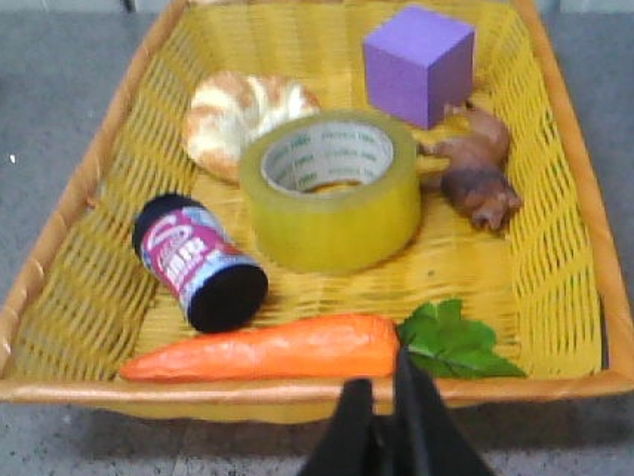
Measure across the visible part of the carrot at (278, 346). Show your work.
Actual size ≈ 12.2 cm
Opposite edges: (155, 350), (397, 344)
Size in pixels = √((397 − 155)² + (350 − 344)²) = 242 px
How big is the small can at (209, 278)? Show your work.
Actual size ≈ 8.7 cm
Opposite edges: (145, 207), (246, 319)
Size in pixels = √((246 − 145)² + (319 − 207)²) = 151 px
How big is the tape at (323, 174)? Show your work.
Actual size ≈ 10.2 cm
Opposite edges: (246, 199), (418, 184)
Size in pixels = √((418 − 246)² + (199 − 184)²) = 173 px
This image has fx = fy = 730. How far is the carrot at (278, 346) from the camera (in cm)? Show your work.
Distance = focal length × actual size ÷ size in pixels = 730 × 12.2 ÷ 242 = 36.8 cm
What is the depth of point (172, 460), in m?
0.36
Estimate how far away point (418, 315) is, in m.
0.36
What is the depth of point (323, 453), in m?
0.09
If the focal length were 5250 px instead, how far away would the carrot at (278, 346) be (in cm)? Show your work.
Distance = focal length × actual size ÷ size in pixels = 5250 × 12.2 ÷ 242 = 264.7 cm
